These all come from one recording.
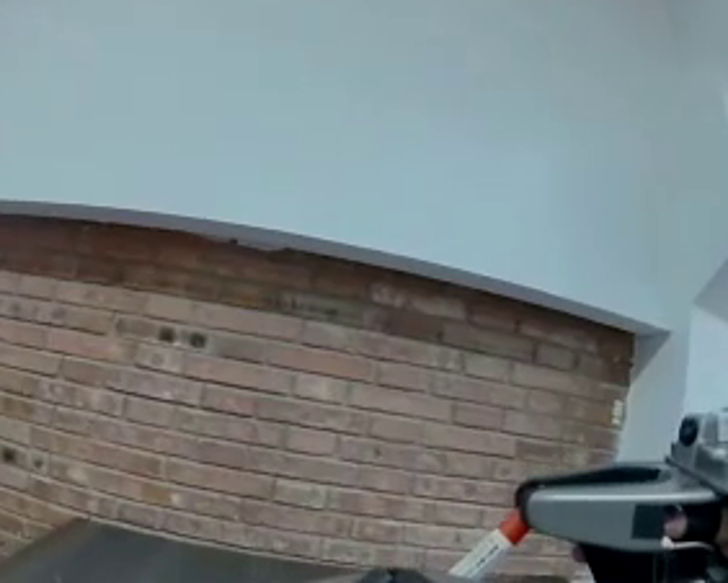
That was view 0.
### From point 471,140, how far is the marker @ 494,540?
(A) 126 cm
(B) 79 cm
B

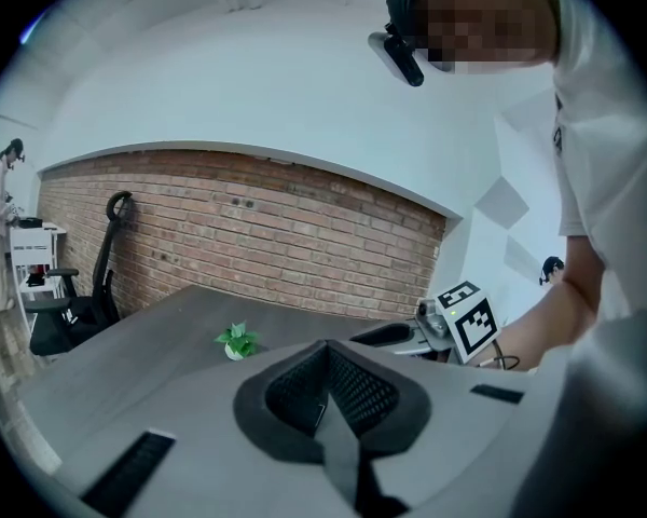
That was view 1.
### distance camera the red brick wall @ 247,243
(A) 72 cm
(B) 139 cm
A

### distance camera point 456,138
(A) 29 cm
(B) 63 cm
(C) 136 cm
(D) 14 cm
B

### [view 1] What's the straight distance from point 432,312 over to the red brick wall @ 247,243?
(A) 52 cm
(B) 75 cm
B

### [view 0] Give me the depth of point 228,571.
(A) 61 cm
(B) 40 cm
A

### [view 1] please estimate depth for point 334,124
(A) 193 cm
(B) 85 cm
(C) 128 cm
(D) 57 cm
D

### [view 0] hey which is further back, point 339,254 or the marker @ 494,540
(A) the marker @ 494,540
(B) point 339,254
B

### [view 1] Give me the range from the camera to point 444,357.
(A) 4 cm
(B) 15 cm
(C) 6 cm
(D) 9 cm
B

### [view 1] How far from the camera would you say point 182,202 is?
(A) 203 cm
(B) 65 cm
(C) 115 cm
B

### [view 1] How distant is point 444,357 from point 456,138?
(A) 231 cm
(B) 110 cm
B

